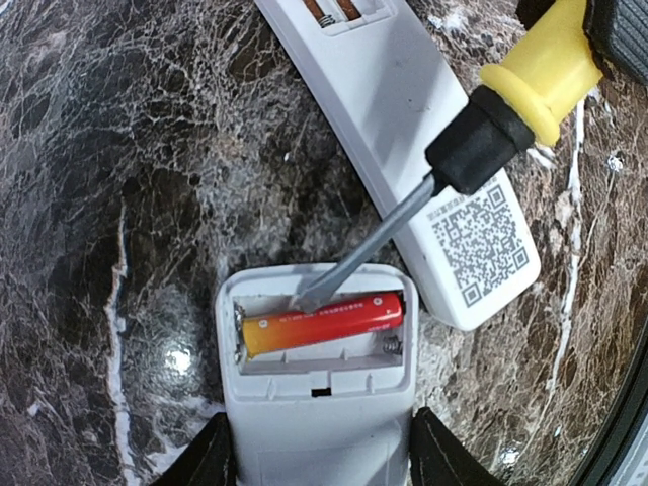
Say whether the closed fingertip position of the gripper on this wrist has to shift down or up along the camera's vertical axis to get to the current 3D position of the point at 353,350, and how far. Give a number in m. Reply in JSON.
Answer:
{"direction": "up", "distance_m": 0.023}

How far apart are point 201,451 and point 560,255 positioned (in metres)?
0.139

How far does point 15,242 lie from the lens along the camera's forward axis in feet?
0.291

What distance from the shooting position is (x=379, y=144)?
82 millimetres

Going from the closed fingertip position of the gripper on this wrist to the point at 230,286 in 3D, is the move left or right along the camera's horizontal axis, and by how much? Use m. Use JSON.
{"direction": "left", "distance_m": 0.025}

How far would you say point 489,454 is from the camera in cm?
11.4

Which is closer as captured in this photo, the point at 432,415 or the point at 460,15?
the point at 432,415

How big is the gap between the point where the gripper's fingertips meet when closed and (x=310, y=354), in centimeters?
2.3

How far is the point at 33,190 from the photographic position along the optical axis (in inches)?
3.51

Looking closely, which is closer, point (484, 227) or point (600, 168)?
point (484, 227)

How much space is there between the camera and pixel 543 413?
0.385ft

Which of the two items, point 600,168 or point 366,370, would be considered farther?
point 600,168

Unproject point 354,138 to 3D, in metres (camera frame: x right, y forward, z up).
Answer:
(0.010, 0.086, 0.027)

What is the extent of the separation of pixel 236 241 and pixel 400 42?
0.073 m

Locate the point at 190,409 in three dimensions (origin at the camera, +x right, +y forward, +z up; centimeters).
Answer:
(-4.0, 9.9, -5.3)

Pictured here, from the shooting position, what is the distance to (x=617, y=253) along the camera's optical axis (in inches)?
4.72

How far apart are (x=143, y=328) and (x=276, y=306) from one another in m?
0.044

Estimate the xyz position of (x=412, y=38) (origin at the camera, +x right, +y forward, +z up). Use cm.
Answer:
(2.7, 8.2, 5.6)

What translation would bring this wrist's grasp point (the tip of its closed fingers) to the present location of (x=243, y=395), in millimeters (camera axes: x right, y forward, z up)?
(-22, -5, 13)

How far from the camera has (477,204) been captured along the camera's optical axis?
8.5 centimetres

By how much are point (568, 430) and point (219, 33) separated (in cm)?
22.3

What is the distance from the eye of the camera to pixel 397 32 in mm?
81

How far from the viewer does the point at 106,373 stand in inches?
3.73

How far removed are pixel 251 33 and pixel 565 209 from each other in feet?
0.437

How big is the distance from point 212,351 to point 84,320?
4.4 centimetres
